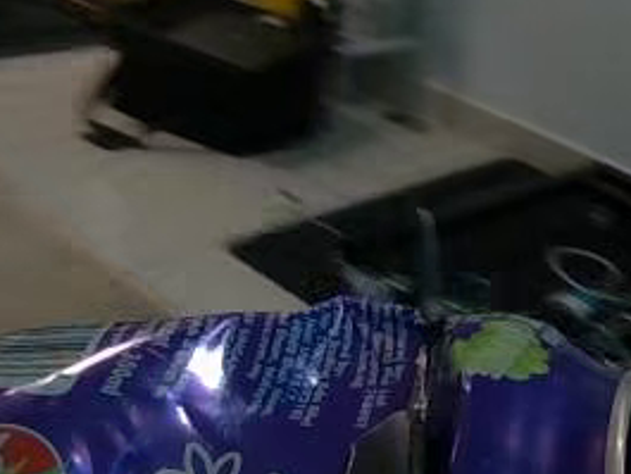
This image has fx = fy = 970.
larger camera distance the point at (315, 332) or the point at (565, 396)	The point at (315, 332).
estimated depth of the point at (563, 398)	0.099 meters.
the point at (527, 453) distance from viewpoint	0.095 meters.
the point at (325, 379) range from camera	0.121 meters.
